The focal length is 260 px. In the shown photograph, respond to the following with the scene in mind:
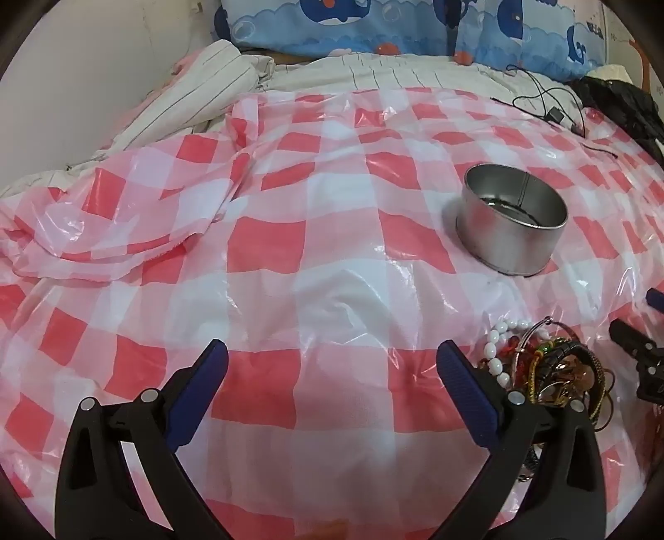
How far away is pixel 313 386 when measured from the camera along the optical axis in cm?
13.1

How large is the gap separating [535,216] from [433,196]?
10.8 centimetres

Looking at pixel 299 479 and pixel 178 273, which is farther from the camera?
pixel 178 273

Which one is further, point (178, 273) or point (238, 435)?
point (178, 273)

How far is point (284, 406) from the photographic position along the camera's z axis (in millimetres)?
125

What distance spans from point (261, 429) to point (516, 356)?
0.479ft

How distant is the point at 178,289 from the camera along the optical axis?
0.578 feet

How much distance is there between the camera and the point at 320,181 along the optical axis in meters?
0.219

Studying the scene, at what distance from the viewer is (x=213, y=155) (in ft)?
1.037

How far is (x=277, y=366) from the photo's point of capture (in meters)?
0.144

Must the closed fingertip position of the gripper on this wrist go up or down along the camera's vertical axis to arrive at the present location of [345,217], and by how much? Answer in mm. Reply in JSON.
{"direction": "up", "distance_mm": 74}

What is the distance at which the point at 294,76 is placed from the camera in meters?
0.571

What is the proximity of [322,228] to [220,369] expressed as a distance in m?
0.122

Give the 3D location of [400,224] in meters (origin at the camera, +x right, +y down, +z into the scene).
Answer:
(0.052, -0.034, 0.183)

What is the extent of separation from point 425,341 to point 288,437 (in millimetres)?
94

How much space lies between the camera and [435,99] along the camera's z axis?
378 millimetres

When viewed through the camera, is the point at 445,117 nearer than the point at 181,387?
No

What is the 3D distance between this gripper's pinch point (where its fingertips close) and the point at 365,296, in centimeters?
3.4

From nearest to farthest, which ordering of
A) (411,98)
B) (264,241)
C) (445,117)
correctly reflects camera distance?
(264,241) < (445,117) < (411,98)

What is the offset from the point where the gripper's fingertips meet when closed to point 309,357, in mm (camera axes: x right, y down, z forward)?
(-12, 16, 13)

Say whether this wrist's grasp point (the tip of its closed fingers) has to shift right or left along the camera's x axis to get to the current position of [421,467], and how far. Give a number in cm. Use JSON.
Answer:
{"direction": "right", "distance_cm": 4.4}

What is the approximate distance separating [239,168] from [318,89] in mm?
434

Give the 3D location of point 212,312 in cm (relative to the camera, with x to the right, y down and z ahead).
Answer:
(-8.3, 2.9, 16.6)

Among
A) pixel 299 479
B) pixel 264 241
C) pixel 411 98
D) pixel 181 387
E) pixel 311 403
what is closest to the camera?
pixel 181 387

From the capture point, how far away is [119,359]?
0.478 ft

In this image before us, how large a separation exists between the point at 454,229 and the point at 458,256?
0.036m

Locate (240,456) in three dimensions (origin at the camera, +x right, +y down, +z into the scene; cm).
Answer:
(-4.8, 9.9, 10.5)
